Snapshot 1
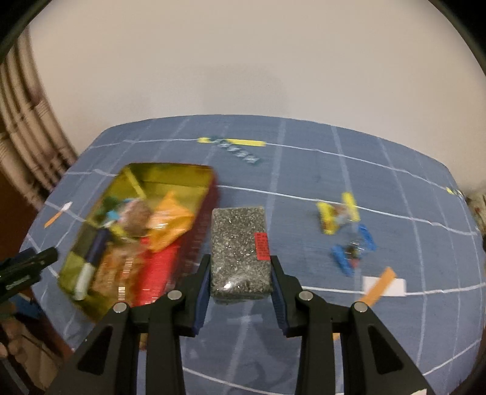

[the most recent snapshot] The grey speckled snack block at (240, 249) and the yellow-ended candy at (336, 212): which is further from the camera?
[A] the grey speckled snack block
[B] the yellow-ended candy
[B] the yellow-ended candy
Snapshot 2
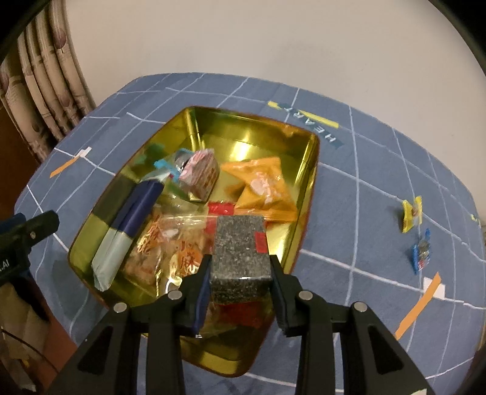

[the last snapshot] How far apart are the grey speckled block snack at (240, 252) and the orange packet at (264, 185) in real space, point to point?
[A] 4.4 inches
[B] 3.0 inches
[B] 3.0 inches
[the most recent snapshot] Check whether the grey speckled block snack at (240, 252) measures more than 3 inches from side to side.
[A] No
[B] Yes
[A] No
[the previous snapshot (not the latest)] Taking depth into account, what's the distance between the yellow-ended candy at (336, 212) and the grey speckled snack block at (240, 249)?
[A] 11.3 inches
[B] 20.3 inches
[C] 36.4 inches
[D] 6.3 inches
[D] 6.3 inches
